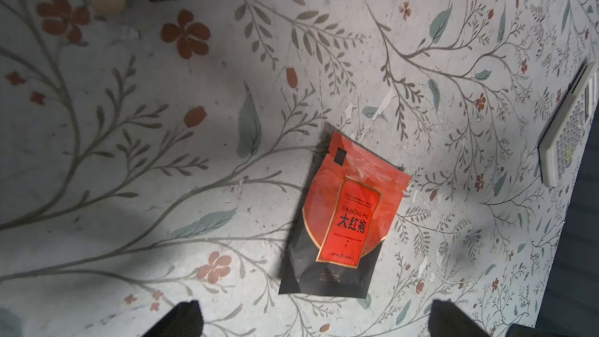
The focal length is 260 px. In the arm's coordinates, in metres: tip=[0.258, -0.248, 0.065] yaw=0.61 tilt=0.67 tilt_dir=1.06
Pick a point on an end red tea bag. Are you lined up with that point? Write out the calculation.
End red tea bag: at (355, 194)
Where the gripper would land if it went straight down: (255, 253)
Offset right in the picture: about 0.065 m
Offset up in the picture: about 0.020 m
Picture right, in the arm's axes = (cos(yaw), sin(yaw)) = (cos(0.61), sin(0.61)) = (0.820, 0.573)
Picture up, in the arm's axes = (-sin(yaw), cos(yaw)) = (-0.573, 0.820)
Move = offset right * picture right + offset up * picture up = 0.065 * (0.820, 0.573) + 0.020 * (-0.573, 0.820) = (0.042, 0.054) m
Target = tip + move = (0.258, -0.248) + (0.042, 0.054) = (0.300, -0.194) m
Distance to move = sqrt(0.042^2 + 0.054^2) = 0.068 m
Lined up (within 0.02 m)? 0.068 >= 0.02, so no
